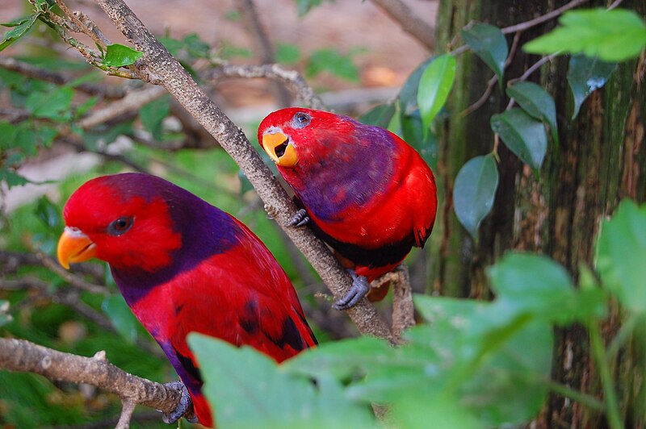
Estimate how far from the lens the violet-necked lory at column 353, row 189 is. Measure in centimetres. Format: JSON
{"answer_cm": 58.9}
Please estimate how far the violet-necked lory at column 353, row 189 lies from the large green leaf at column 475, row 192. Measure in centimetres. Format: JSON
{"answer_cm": 7.9}
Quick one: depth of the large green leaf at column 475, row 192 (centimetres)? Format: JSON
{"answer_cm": 61.1}
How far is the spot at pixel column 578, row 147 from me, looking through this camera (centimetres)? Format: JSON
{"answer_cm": 63.2}
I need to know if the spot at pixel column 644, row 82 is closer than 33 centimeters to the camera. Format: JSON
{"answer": false}
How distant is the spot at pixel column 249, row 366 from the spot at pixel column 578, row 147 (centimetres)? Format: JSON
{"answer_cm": 34.2}
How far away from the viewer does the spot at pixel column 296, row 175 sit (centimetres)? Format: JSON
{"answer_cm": 59.0}
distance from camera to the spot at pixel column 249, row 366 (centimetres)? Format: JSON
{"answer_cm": 36.5}
